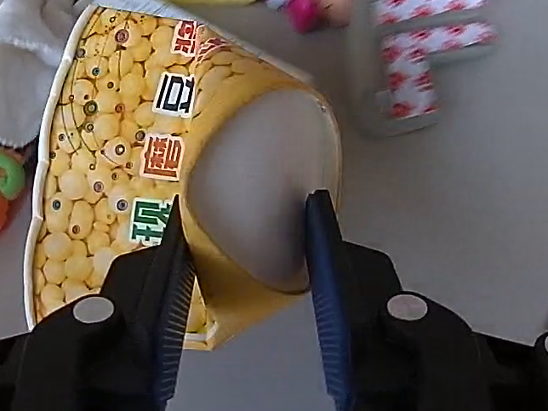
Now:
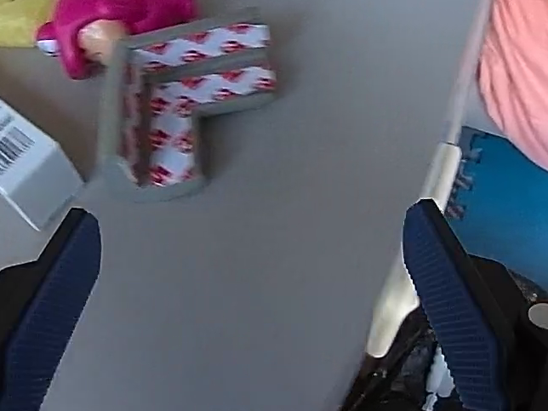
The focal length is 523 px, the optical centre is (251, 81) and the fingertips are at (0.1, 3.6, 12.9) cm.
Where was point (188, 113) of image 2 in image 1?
[421, 59]
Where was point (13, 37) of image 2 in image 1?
out of view
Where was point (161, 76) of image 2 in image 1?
[391, 28]
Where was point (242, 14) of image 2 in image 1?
out of view
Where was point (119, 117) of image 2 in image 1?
[370, 57]
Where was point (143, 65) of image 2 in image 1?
[378, 16]
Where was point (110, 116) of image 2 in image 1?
[360, 56]
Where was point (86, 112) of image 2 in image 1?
[315, 61]
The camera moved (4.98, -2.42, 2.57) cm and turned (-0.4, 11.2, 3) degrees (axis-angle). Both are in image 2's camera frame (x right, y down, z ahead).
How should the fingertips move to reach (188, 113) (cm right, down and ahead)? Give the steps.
Match in image 1: (421, 59)
Lens distortion: small
Corrected for the turn = (421, 59) rotated by (0.4, -11.2, -3) degrees = (312, 50)
Parallax in x = 312 − 188 = 124 px
Pixels from centre = 312 − 251 = 61 px
Depth = (focal length × move right − pixels from centre × move ahead) / parallax = (523 × 4.98 − 61 × 2.57) / 124 = (2604.54 − 156.77) / 124 = 2447.77 / 124 = 19.7 cm
Right of the camera = (x − centre x) × depth / focal length = (188 − 251) × 19.7 / 523 = -2.4 cm
Down from the camera = (y − centre y) × depth / focal length = (113 − 81) × 19.7 / 523 = 1.2 cm
From the fingertips = (right, down, depth) − fingertips = (-2.4, 1.2, 19.7) − (0.1, 3.6, 12.9) = (-2.5, -2.4, 6.8) cm
Would the fingertips close on that exact spot? no
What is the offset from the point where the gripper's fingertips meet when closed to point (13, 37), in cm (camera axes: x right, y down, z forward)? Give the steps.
Match in image 1: out of view, so can't triangulate
Depth ≈ 23.3 cm
Right of the camera ≈ -11.5 cm
Down from the camera ≈ -2.1 cm
From the fingertips = (right, down, depth) − fingertips = (-11.5, -2.1, 23.3) − (0.1, 3.6, 12.9) = (-11.6, -5.7, 10.4) cm
Would the fingertips close on that exact spot? no
